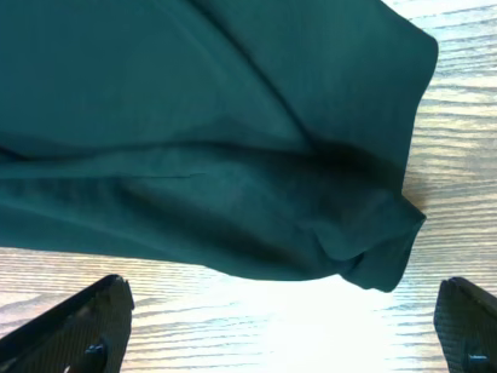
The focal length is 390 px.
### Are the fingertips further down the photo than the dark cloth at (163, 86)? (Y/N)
Y

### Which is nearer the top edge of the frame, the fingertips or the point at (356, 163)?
the point at (356, 163)

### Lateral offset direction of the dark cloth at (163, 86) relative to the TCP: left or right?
left

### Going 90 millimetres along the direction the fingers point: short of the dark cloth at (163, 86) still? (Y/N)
Y

